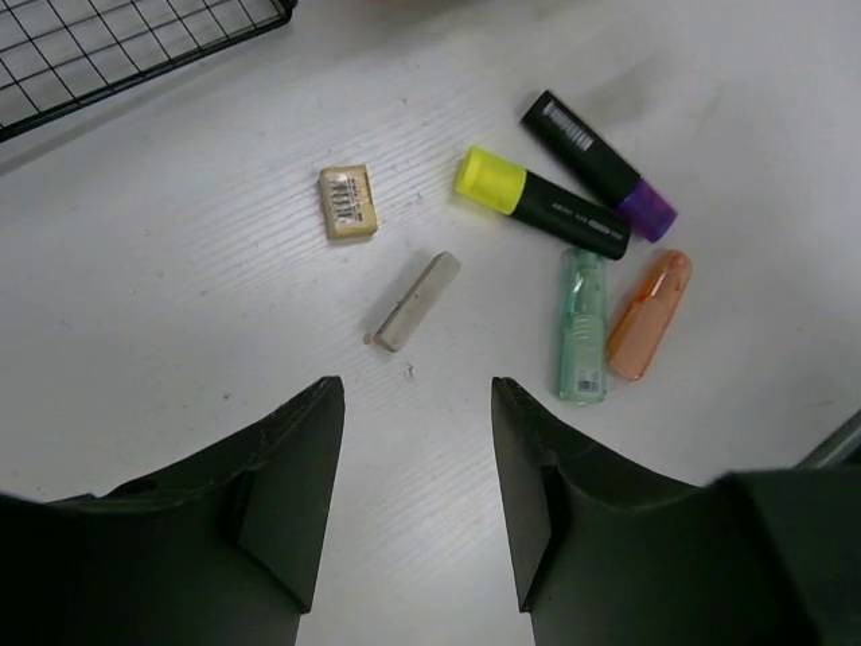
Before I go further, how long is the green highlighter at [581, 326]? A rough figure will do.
I'd put the green highlighter at [581, 326] at 85mm.
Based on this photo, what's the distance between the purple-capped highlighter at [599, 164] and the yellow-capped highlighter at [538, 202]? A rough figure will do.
My estimate is 46mm.
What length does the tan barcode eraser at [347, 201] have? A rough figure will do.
About 34mm, I think.
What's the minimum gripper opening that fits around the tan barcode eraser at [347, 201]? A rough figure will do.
I'd put it at 24mm.
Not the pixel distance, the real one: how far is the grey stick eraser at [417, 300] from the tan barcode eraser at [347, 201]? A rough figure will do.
Around 58mm, point to point.
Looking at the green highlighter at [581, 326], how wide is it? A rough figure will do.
Close to 26mm.
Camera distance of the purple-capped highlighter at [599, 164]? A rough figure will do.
I'd say 292mm.
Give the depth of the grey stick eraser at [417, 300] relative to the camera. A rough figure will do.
251mm, roughly.
